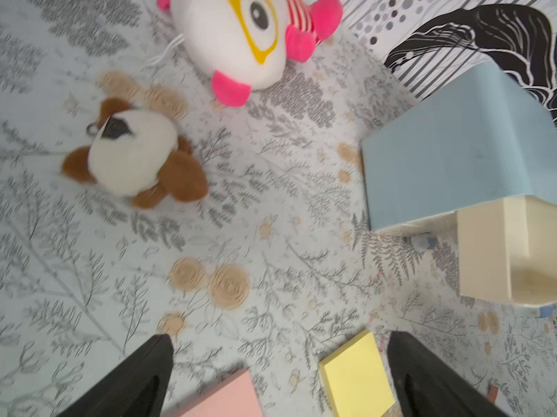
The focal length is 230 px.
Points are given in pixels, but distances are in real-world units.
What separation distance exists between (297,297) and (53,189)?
233 millimetres

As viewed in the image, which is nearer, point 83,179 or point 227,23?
point 83,179

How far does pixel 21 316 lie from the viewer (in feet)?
0.510

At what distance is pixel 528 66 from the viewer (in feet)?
1.390

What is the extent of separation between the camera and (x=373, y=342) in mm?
273

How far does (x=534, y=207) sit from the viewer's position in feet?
0.995

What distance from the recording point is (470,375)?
0.355 meters

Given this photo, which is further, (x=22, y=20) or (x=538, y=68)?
(x=538, y=68)

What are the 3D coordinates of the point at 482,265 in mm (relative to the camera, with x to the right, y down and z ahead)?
(185, 49, 215)

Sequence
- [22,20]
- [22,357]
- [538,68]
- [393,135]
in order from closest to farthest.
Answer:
[22,357] < [22,20] < [393,135] < [538,68]

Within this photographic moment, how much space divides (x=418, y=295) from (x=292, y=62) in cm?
37.0

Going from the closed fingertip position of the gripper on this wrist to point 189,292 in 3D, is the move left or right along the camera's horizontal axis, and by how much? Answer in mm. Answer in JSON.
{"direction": "left", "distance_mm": 77}

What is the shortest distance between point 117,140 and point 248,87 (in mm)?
135

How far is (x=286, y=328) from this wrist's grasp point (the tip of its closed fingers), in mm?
159

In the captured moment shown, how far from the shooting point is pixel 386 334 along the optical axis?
11.82 inches

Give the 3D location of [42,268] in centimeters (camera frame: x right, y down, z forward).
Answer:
(-16.9, 4.0, 16.6)

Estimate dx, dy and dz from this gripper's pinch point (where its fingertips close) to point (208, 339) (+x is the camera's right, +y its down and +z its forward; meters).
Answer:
(-0.060, 0.057, 0.110)

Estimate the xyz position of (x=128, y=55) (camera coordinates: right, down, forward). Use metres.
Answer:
(-0.149, -0.143, 0.234)

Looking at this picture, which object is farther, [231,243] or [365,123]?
[365,123]

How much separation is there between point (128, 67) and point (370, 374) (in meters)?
0.392

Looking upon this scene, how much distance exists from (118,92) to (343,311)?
0.319 metres

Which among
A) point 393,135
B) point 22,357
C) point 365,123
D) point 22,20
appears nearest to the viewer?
point 22,357

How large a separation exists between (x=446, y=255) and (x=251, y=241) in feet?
1.170

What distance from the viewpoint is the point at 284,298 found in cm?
24.8

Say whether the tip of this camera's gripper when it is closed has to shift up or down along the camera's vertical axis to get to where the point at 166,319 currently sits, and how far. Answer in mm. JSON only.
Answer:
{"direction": "down", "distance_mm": 35}

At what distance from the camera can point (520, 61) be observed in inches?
16.55

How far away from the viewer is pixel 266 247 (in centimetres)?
25.3
